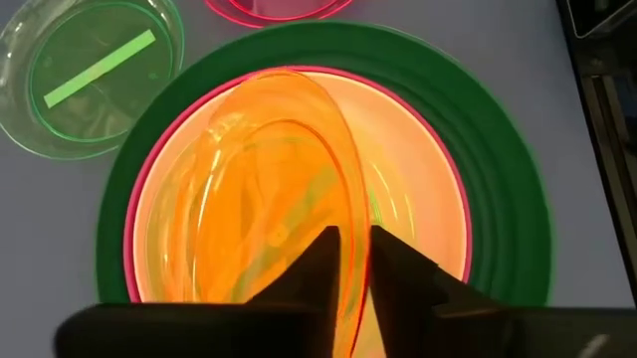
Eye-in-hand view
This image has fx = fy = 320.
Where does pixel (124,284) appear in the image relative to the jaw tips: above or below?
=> below
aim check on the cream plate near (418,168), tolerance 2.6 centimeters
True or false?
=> false
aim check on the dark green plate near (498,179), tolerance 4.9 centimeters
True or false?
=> false
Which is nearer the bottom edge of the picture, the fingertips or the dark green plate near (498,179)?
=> the fingertips
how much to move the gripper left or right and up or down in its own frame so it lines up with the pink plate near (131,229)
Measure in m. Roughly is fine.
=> left: 0.12 meters / down: 0.04 meters
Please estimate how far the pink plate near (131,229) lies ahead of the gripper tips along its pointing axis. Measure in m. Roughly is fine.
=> ~0.07 meters
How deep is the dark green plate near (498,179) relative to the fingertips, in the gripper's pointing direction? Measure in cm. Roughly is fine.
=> ~8 centimeters
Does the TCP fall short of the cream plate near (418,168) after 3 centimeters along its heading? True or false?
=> true
